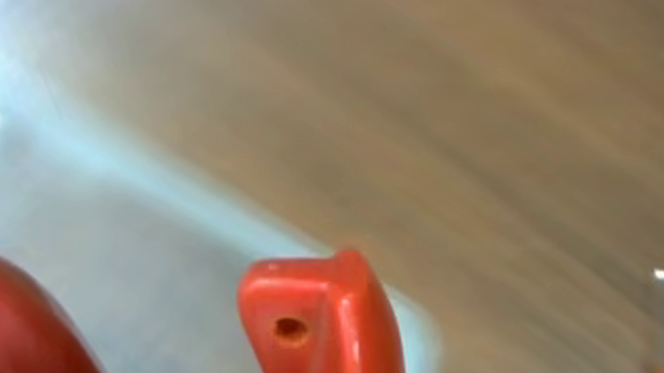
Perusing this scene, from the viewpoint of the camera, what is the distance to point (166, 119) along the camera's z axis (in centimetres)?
32.0

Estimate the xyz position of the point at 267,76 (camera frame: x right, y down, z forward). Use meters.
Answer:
(-0.031, -0.054, 0.330)

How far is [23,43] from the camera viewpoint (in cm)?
31.9

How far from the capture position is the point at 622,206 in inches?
13.40

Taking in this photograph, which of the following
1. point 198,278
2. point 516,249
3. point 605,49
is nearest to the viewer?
point 198,278

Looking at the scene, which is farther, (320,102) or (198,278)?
(320,102)

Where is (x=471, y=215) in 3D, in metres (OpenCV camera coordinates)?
(0.071, 0.015, 0.330)

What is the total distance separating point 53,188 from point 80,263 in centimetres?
3.7

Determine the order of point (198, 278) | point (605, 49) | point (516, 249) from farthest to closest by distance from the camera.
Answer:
1. point (605, 49)
2. point (516, 249)
3. point (198, 278)

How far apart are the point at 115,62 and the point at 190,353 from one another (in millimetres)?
142

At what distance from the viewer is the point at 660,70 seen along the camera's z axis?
357mm

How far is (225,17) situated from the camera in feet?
1.09

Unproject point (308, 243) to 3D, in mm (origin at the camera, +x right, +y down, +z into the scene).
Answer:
(-11, 28, 318)

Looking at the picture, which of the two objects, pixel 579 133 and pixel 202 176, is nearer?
pixel 202 176

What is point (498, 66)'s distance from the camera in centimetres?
34.6

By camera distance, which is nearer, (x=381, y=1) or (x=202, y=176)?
(x=202, y=176)

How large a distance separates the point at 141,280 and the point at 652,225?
261 millimetres

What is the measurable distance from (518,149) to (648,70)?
90 mm

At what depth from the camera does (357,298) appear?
0.249 feet

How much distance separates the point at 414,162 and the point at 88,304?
0.551 feet

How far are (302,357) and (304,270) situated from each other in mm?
10

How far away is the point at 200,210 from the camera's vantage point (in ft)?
1.03

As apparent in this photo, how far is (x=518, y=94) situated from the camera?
1.129 ft
